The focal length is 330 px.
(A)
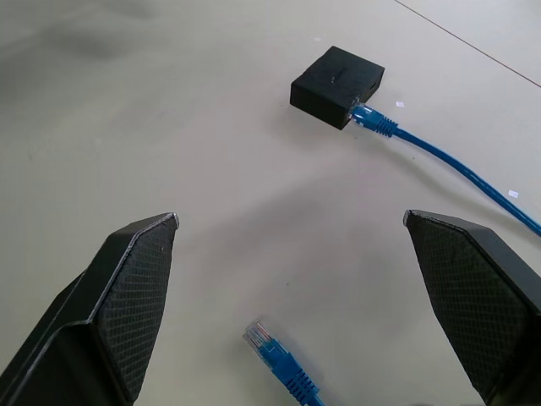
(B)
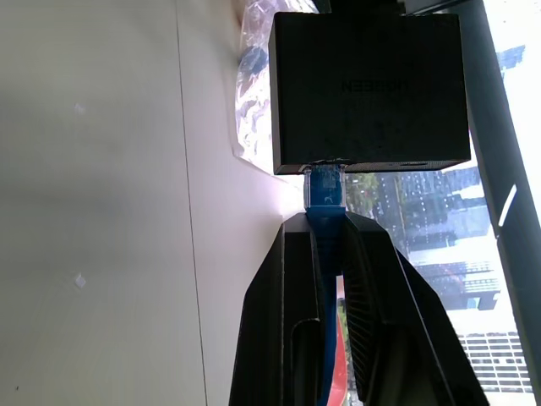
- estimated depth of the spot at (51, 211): 161 millimeters.
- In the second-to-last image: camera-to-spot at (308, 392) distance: 127 millimeters.
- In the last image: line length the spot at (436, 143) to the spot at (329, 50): 38 millimeters.
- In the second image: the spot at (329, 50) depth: 89 millimeters.
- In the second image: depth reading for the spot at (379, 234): 80 millimeters.
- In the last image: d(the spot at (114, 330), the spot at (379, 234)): 160 millimeters.
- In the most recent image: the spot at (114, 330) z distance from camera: 179 millimeters.
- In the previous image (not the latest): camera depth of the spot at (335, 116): 204 millimeters.
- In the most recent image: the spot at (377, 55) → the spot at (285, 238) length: 55 millimeters.
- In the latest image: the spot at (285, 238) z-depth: 82 millimeters.
